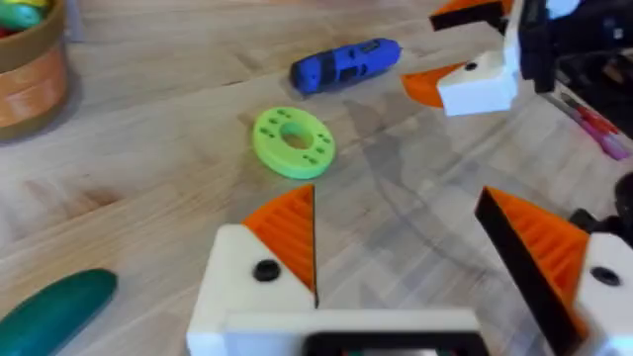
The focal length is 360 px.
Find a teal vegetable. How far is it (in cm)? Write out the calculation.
Pixel: (51, 315)
Endpoints: (39, 291), (73, 335)
Size in pixels = √((73 − 39)² + (335 − 291)²) = 56 px
True size ≈ 3.4 cm
Distance = focal length × true size / size in pixels = 360 × 3.4 / 56 = 21.9 cm
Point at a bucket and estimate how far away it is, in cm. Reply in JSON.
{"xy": [34, 67], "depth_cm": 25.3}
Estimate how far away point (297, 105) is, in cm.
44.4
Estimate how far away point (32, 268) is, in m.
0.24
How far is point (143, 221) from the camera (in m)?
0.29
